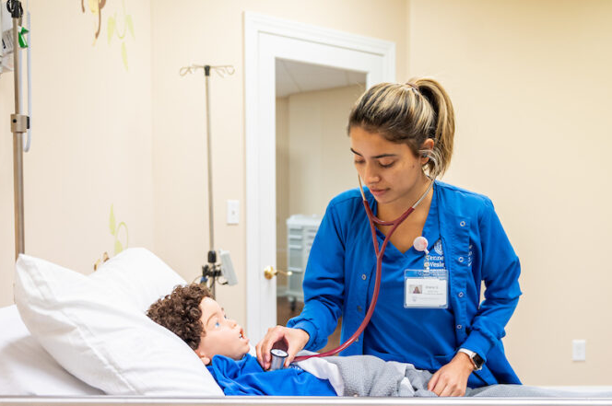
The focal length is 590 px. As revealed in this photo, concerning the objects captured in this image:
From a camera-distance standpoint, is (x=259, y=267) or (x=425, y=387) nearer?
(x=425, y=387)

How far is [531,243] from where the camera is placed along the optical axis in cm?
321

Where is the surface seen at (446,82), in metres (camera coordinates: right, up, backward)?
(0.79, 0.67, -3.25)

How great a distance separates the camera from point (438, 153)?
138cm

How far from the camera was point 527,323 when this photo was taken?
3.21m

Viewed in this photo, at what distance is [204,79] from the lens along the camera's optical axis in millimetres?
2723

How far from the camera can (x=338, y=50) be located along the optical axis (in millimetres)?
2992

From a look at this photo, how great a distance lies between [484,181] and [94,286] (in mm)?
2643

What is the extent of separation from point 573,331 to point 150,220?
2368mm

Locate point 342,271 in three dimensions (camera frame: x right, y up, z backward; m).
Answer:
(0.10, -0.18, -1.52)

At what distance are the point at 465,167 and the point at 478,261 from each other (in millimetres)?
1930

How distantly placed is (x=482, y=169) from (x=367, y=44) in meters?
0.94

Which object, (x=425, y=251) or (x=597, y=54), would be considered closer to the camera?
(x=425, y=251)

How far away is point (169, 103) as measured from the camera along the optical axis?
2703mm

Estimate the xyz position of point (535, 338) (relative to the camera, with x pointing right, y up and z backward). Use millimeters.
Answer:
(1313, -773, -3207)

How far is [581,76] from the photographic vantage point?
321 centimetres

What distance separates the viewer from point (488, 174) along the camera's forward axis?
3.24m

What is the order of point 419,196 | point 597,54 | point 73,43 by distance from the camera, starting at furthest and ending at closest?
point 597,54 → point 73,43 → point 419,196

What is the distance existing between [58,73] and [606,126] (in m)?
2.78

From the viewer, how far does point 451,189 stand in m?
1.46

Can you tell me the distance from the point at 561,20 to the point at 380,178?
2.47 metres

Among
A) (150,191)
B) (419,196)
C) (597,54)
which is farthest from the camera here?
(597,54)
